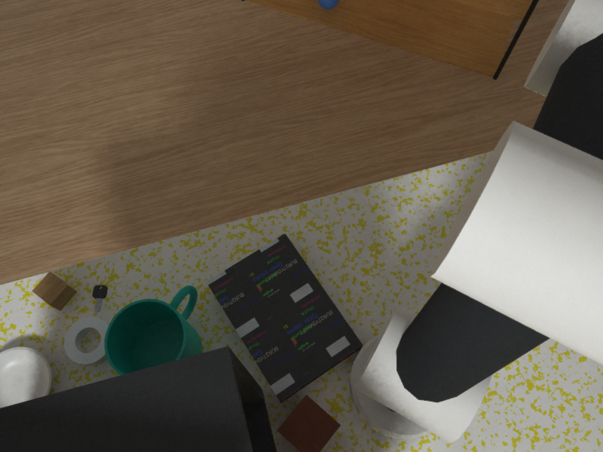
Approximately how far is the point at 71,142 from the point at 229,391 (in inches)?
53.58

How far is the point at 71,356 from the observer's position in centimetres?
67.3

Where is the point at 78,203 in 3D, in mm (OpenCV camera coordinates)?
(-600, -60, 1461)

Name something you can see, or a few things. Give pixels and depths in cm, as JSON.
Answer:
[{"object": "key", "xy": [99, 295], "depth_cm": 71.8}, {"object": "block", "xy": [54, 291], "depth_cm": 69.1}]

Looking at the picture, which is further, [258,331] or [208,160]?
[208,160]

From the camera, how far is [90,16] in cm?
169.8

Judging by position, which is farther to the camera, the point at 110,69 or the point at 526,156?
the point at 110,69

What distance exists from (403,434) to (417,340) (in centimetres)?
24.2

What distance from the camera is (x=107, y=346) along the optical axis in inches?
23.46

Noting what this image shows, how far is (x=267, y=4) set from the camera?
5.596 feet

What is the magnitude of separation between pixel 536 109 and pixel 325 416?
1277 mm

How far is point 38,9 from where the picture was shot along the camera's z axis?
5.610ft

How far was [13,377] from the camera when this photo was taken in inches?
26.73

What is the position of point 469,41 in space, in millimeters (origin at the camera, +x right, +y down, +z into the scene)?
(510, -561, 1649)

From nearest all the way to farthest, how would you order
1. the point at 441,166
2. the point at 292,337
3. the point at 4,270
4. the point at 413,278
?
the point at 292,337 < the point at 413,278 < the point at 441,166 < the point at 4,270

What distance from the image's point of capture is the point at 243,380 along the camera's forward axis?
1.442ft

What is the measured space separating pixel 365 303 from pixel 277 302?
0.119 meters

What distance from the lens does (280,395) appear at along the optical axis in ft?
2.134
